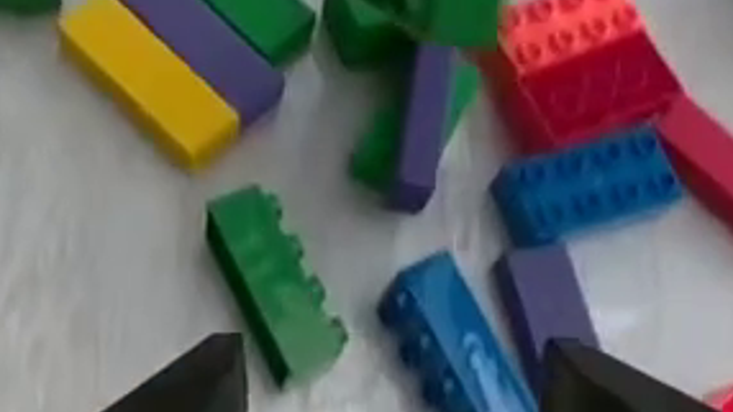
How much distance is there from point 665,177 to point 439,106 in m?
0.095

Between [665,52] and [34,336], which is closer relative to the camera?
[34,336]

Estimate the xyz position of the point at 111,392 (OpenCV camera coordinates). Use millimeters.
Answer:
(-87, 64, 275)

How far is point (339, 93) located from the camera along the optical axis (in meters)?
0.341

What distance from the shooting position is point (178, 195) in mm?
309

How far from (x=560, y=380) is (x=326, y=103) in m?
0.246

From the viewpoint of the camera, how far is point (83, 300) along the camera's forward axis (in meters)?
0.286

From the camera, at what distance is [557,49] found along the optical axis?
0.339m

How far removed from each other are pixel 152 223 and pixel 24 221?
4.6cm

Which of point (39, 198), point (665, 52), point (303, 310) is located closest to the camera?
point (303, 310)

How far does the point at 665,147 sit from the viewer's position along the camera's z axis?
0.346m

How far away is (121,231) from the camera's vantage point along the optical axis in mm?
299

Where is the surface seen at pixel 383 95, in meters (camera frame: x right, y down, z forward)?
(0.006, -0.045, 0.344)

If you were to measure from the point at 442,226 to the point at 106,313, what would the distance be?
130mm

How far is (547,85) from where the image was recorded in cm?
33.5

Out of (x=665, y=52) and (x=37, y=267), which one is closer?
(x=37, y=267)

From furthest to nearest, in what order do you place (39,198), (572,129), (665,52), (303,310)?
1. (665,52)
2. (572,129)
3. (39,198)
4. (303,310)

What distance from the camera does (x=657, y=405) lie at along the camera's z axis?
85 mm

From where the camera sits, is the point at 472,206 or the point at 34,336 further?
the point at 472,206

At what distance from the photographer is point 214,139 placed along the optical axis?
1.005 ft

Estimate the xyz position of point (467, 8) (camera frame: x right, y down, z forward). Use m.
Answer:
(0.024, -0.047, 0.204)

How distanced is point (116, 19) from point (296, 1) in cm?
7.1

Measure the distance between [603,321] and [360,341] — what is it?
95 mm
